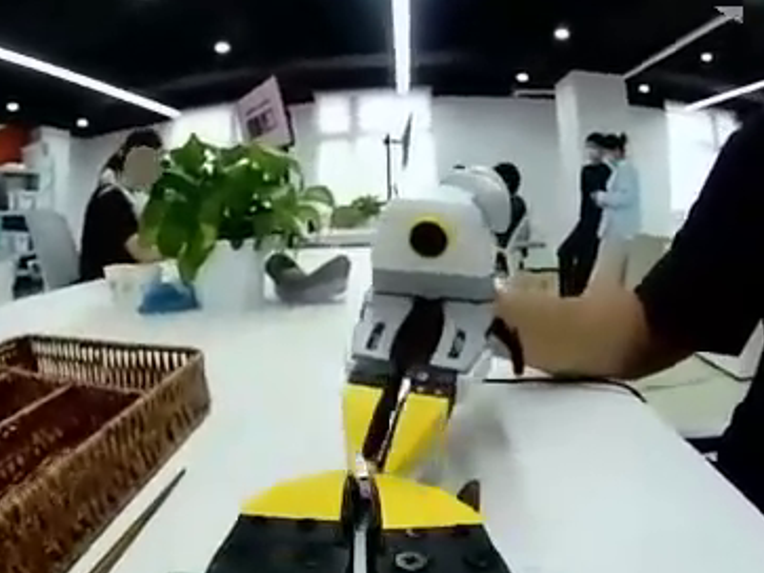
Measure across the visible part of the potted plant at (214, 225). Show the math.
Real size ≈ 25.9 cm
Endpoints: (179, 272), (273, 150)
Apparent size = √((273 - 179)² + (272 - 150)²) = 154 px
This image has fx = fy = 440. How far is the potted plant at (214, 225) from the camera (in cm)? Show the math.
Depth = focal length × real size / apparent size = 440 × 25.9 / 154 = 74.0 cm
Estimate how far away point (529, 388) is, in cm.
38.0
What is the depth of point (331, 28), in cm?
370.6
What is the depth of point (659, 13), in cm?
274.3
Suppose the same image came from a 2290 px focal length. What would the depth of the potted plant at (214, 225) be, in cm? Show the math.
Depth = focal length × real size / apparent size = 2290 × 25.9 / 154 = 385.1 cm
